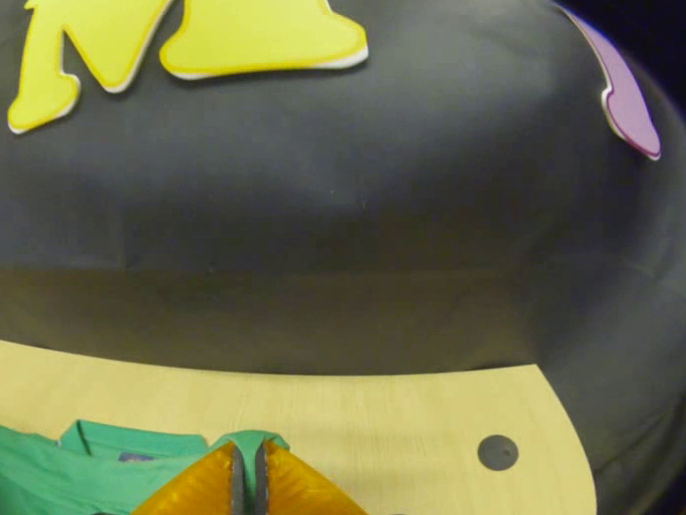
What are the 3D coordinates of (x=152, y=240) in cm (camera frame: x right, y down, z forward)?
(-15.2, -2.0, 22.6)

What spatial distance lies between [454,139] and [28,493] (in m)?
0.498

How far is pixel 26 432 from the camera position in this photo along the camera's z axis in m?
0.159

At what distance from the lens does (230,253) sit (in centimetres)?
23.9

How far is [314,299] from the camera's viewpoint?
0.274 meters

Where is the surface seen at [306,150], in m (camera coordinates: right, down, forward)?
(-0.021, -0.084, 0.209)

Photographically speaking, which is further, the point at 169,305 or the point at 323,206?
the point at 169,305

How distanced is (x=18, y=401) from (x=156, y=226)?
0.334 meters

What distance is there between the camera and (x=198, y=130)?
7.79 inches

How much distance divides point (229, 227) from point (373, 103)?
151 mm

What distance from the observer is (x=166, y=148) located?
0.200 meters

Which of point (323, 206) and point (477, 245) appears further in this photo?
point (477, 245)

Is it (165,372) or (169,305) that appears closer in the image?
(169,305)

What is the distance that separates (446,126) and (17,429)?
0.543 m

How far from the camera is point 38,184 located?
0.191 meters

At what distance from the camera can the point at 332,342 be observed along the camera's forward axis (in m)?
0.314

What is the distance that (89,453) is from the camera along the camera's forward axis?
173 mm

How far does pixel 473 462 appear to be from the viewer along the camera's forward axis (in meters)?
0.244

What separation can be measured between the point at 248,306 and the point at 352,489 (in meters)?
0.218

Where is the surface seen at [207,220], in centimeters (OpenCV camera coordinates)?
(-10.0, -3.4, 22.3)

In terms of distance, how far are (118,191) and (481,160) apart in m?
0.285
